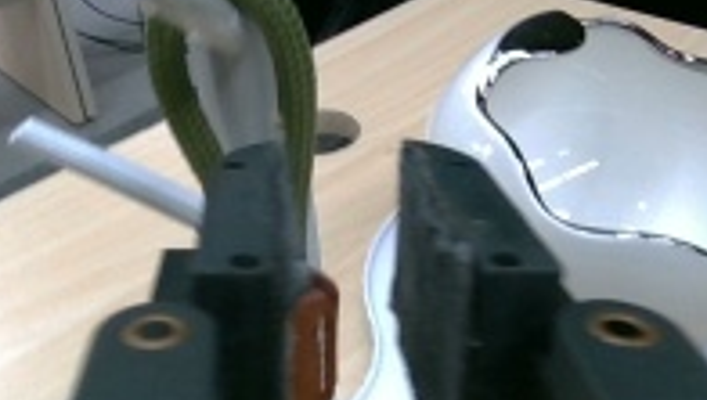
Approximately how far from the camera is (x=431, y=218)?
0.09 metres

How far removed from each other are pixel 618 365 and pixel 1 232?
397 mm

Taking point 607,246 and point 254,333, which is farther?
point 607,246

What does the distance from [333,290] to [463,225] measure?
0.08m

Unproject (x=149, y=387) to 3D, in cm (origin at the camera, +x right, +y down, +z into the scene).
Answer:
(-1.7, 1.5, 6.4)

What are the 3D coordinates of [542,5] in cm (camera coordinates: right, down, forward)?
(14.0, -14.7, 59.5)

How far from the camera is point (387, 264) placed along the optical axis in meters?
0.35

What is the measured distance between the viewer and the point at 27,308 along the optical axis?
1.177 feet

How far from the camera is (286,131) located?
138mm

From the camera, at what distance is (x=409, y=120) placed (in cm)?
47.5

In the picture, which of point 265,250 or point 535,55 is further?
point 535,55

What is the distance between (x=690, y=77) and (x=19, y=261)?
32.0 cm

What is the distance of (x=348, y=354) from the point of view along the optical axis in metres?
0.33

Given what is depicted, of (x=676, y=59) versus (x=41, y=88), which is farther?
(x=41, y=88)

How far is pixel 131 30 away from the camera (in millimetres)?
2129

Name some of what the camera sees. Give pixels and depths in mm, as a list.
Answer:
- small orange-brown tag (315, 344): 166 mm

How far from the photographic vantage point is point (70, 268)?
14.95 inches

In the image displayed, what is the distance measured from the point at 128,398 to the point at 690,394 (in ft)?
0.15
